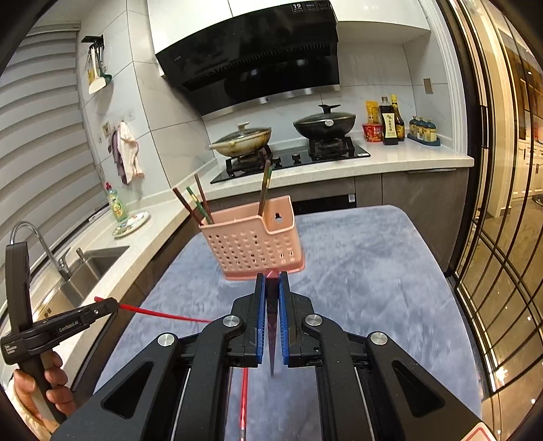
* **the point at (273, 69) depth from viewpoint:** 91 centimetres
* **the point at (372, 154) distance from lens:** 83 centimetres
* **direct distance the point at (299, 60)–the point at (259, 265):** 108 centimetres
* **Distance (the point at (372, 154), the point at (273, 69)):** 71 centimetres
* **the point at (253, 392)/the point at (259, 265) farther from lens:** The point at (259, 265)
